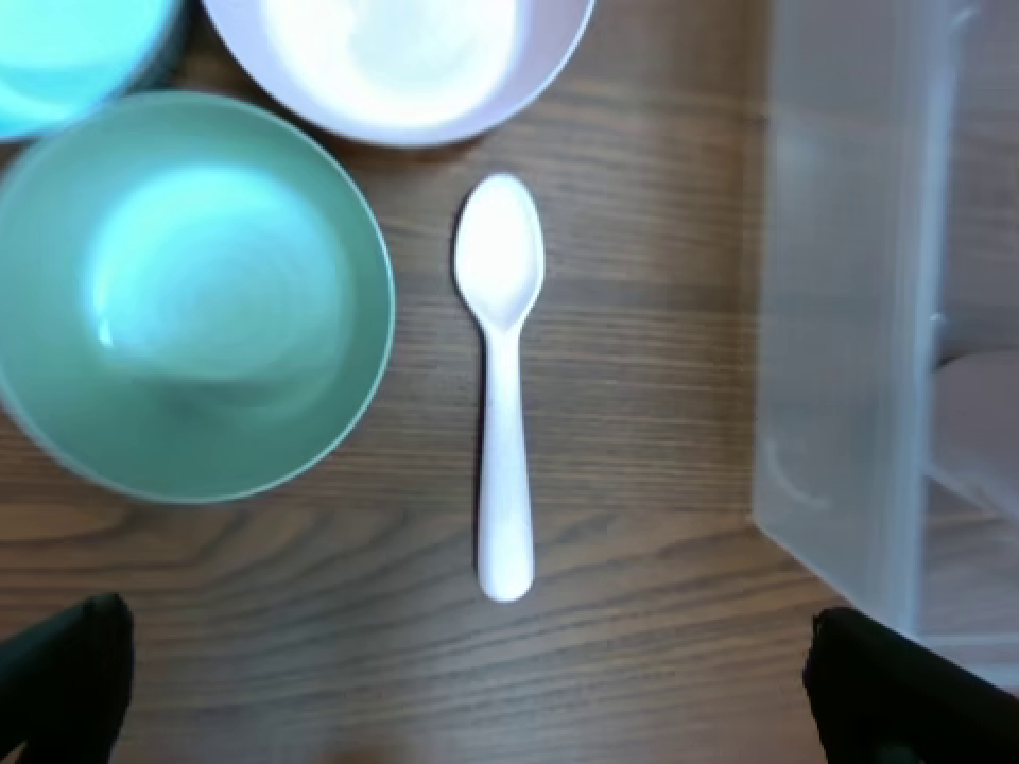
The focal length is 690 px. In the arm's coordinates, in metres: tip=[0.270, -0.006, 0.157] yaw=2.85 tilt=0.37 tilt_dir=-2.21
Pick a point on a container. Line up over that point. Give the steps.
Container: pixel (954, 204)
Where the gripper would land: (413, 423)
Offset right in the picture ≈ 0.221 m
Offset up in the picture ≈ 0.089 m
Picture right, in the arm's axes = (cos(yaw), sin(yaw)) = (cos(2.85), sin(2.85)) = (-0.958, 0.287)
Picture up, in the arm's axes = (-sin(yaw), cos(yaw)) = (-0.287, -0.958)
Move = offset right × picture right + offset up × picture up = 0.221 × (-0.958, 0.287) + 0.089 × (-0.287, -0.958) = (-0.237, -0.022) m
New position = tip + move = (0.270, -0.006) + (-0.237, -0.022) = (0.033, -0.028) m
Length of the move = √((-0.237)² + (-0.022)²) = 0.238 m
Lined up before moving (within 0.02 m)? 0.238 ≥ 0.02, so no
